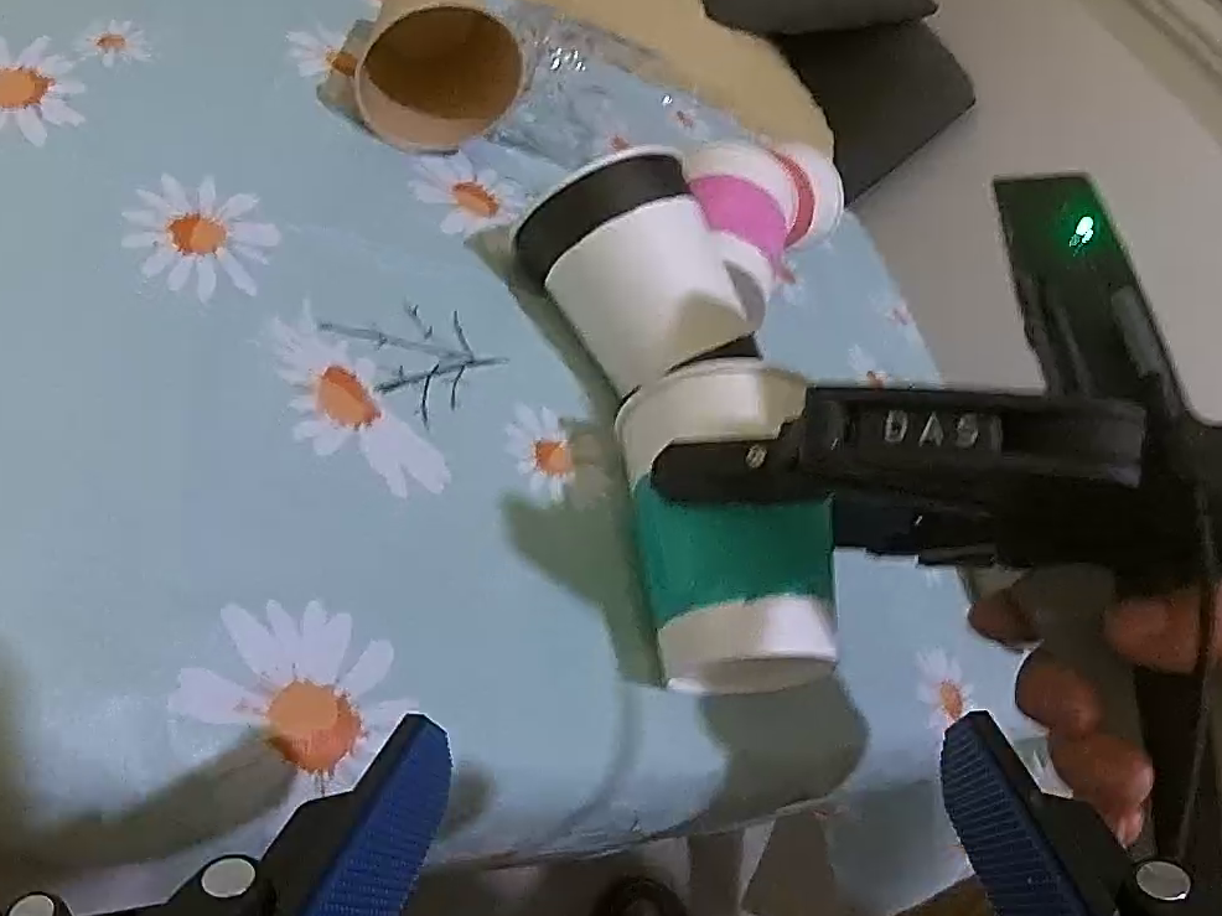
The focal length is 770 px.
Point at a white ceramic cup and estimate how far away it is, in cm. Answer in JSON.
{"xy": [624, 247], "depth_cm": 25.6}
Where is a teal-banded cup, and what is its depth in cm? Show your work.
Position in the image: (741, 583)
Opposite edges: (638, 544), (830, 509)
Size in the image = sqrt((830 - 638)^2 + (544 - 509)^2) = 195 px
Physical size ≈ 5.9 cm
Depth = focal length * physical size / size in the image = 770 * 5.9 / 195 = 23.3 cm
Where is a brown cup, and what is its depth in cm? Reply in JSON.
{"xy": [438, 73], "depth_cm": 29.3}
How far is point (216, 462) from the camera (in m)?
0.165
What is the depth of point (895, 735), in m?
0.321
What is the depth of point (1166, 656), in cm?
15.8
